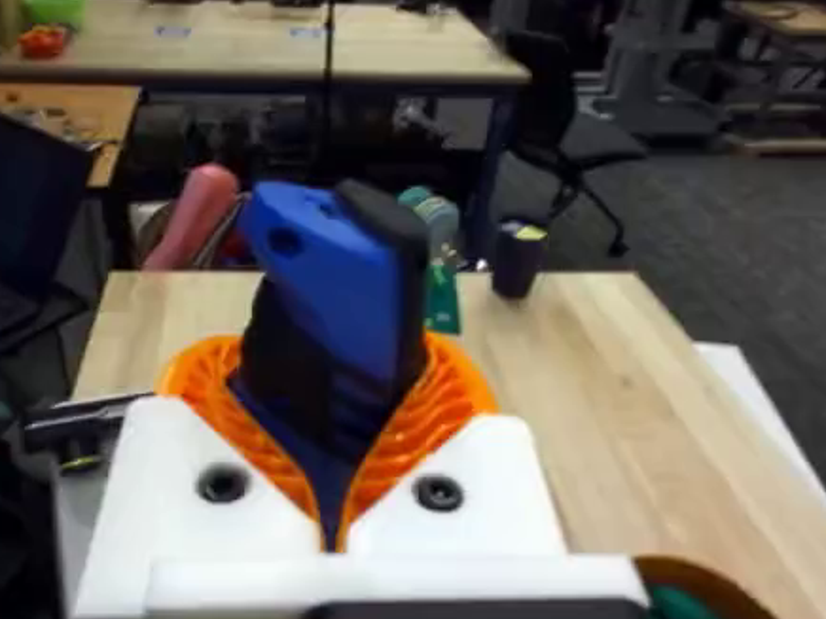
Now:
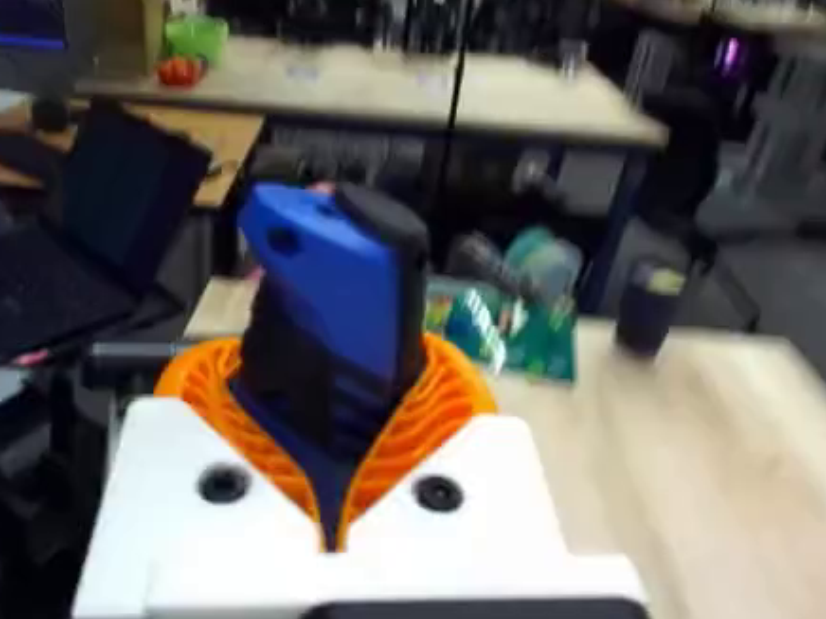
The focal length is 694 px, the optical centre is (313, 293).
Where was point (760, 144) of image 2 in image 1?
[615, 65]
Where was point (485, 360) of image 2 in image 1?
hidden
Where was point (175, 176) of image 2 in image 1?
[60, 173]
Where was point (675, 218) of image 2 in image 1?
[542, 151]
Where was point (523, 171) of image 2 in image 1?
[401, 112]
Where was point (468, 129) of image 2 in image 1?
[345, 82]
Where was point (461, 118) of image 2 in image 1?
[336, 73]
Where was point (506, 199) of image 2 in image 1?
[388, 145]
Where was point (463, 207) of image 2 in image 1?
[347, 157]
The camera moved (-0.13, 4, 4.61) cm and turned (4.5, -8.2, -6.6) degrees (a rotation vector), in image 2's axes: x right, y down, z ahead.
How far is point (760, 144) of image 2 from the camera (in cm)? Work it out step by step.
Match in image 1: (615, 65)
Lens distortion: small
Without the rotation = (615, 65) rotated by (-4.5, 8.2, 6.6) degrees = (757, 152)
Shift in y = 152 - 144 = 8 px, too small to triangulate
Depth ≈ 329.8 cm
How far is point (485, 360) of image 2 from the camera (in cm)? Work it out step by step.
Match in image 1: hidden, so can't triangulate
Depth ≈ 81.1 cm
